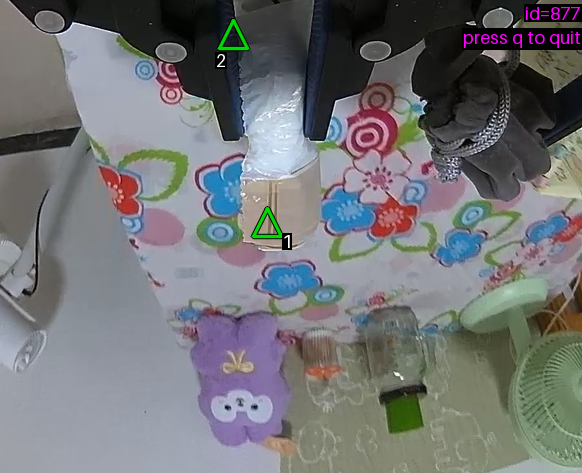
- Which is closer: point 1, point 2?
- Point 2.
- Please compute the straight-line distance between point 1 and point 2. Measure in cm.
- 6.6 centimeters.
